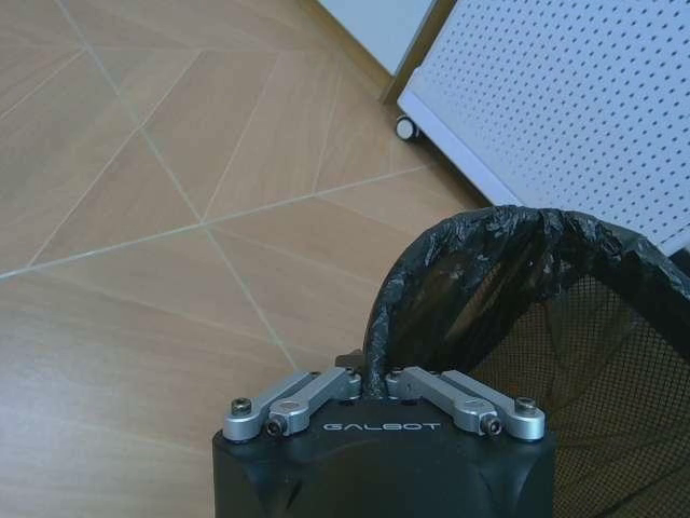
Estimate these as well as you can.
1. camera to the point at (109, 223) distance pls
I need it in inches.
Approximately 20.9 in
2. How much distance separates the camera from the point at (259, 123) (inches)?
Approximately 30.5 in
3. Which is closer to where the photo was taken from, the point at (176, 172) or the point at (70, 350)?
The point at (70, 350)
4. Next, the distance between the point at (70, 350) and the point at (184, 357). I need it in inches.
Approximately 4.4 in
5. Estimate the distance from the camera to the point at (184, 357). I need it in inches.
Approximately 18.5 in
6. Report the depth value at the point at (108, 30). I need it in inches.
Approximately 29.9 in
